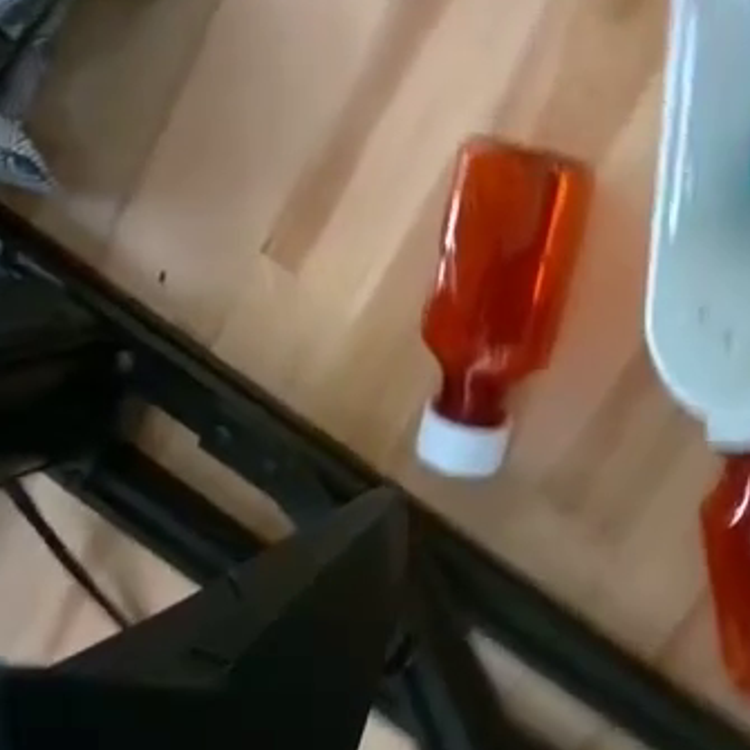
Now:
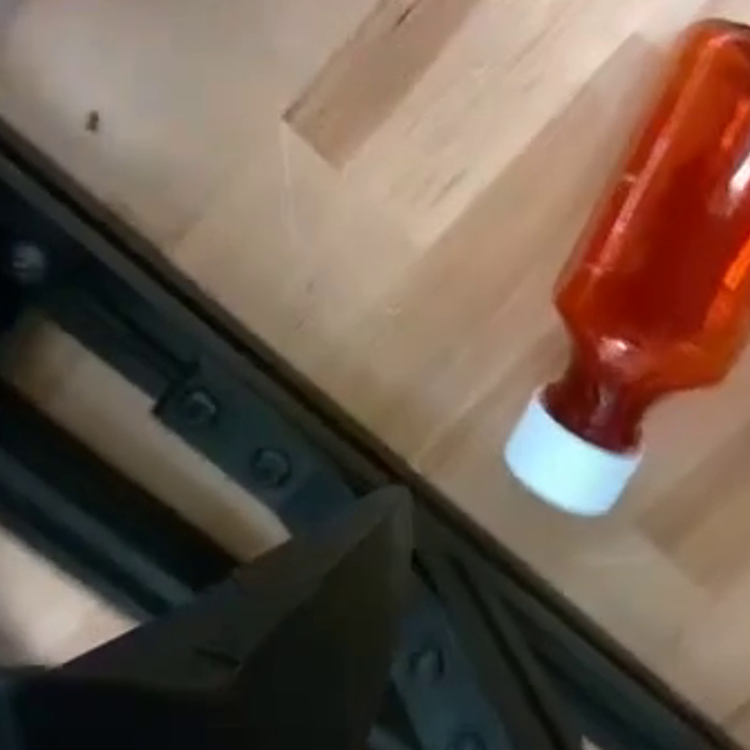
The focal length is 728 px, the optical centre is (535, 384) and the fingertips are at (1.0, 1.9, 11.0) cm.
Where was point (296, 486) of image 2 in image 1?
[287, 482]
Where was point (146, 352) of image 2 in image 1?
[200, 410]
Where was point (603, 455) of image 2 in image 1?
[479, 431]
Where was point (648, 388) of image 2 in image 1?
[497, 380]
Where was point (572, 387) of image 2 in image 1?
[445, 390]
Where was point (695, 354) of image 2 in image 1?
[522, 351]
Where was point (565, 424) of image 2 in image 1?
[448, 415]
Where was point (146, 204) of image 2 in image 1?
[194, 320]
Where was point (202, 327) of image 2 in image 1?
[230, 390]
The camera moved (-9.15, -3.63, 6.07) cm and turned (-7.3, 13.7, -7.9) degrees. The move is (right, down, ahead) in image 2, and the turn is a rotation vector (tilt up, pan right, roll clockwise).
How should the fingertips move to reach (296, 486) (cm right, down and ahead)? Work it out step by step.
In image 1: (287, 482)
Lens distortion: small
Corrected for the turn = (287, 482) rotated by (7.3, -13.7, 7.9) degrees = (67, 343)
Disparity in x = 67 − 296 = -229 px
Pixels from centre = 67 − 535 = -468 px
Depth = (focal length × move right − pixels from centre × move ahead) ÷ disparity = (728 × (-9.15) − (-468) × 6.07) ÷ (-229) = (-6661.2 − (-2840.76)) ÷ (-229) = -3820.44 ÷ (-229) = 16.7 cm
Right of the camera = (x − centre x) × depth ÷ focal length = (296 − 535) × 16.7 ÷ 728 = -5.5 cm
Down from the camera = (y − centre y) × depth ÷ focal length = (486 − 384) × 16.7 ÷ 728 = 2.3 cm
Offset = (right, down, depth) − fingertips = (-5.5, 2.3, 16.7) − (1.0, 1.9, 11.0) = (-6.5, 0.4, 5.7) cm
Between the fingers? no
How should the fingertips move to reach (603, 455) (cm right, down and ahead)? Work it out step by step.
In image 1: (479, 431)
Lens distortion: small
Corrected for the turn = (479, 431) rotated by (7.3, -13.7, 7.9) degrees = (298, 317)
Disparity in x = 298 − 603 = -305 px
Pixels from centre = 298 − 535 = -237 px
Depth = (focal length × move right − pixels from centre × move ahead) ÷ disparity = (728 × (-9.15) − (-237) × 6.07) ÷ (-305) = (-6661.2 − (-1438.59)) ÷ (-305) = -5222.61 ÷ (-305) = 17.1 cm
Right of the camera = (x − centre x) × depth ÷ focal length = (603 − 535) × 17.1 ÷ 728 = 1.6 cm
Down from the camera = (y − centre y) × depth ÷ focal length = (455 − 384) × 17.1 ÷ 728 = 1.7 cm
Offset = (right, down, depth) − fingertips = (1.6, 1.7, 17.1) − (1.0, 1.9, 11.0) = (0.6, -0.2, 6.1) cm
Between the fingers? no
